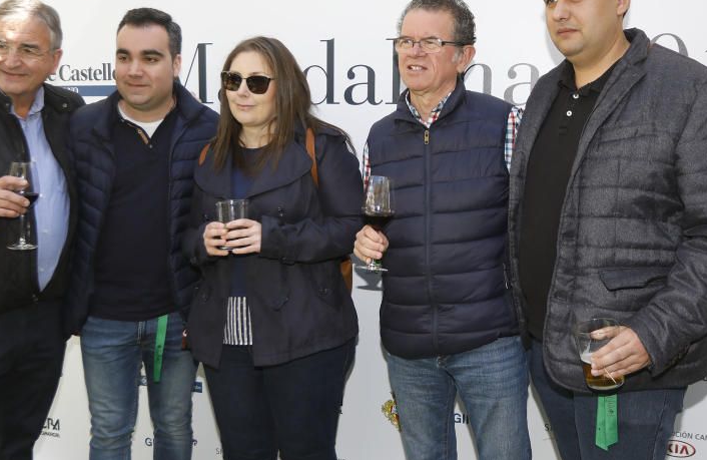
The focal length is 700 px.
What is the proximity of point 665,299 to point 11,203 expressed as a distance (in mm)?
1927

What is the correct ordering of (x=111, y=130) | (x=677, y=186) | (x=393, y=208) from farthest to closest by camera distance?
(x=111, y=130) > (x=393, y=208) > (x=677, y=186)

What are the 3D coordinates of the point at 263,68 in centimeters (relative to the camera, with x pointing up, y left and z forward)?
(54, 30, 232)

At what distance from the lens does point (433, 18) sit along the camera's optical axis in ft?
7.35

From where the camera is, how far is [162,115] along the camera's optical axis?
8.69 ft

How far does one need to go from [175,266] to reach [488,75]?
1.51m

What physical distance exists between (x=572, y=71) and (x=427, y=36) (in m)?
0.47

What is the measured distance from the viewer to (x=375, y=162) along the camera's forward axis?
239cm

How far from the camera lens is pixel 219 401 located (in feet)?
7.88

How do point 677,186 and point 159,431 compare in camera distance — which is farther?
point 159,431

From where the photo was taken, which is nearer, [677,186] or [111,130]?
[677,186]

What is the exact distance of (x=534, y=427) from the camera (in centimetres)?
308

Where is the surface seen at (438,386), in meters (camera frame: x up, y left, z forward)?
(-0.52, -0.28, 2.38)

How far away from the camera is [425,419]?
2.40 metres

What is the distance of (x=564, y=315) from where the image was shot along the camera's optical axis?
193 cm

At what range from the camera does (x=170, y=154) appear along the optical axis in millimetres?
2550

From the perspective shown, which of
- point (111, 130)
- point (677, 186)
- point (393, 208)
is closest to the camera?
point (677, 186)

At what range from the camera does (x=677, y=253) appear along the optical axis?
1.82 meters

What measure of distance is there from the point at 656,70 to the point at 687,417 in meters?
1.67

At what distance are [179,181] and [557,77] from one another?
1348 millimetres

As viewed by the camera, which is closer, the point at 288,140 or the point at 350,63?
the point at 288,140

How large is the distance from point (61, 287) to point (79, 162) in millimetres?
463

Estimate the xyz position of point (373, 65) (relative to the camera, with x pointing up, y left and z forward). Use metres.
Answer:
(0.72, -0.09, 3.06)
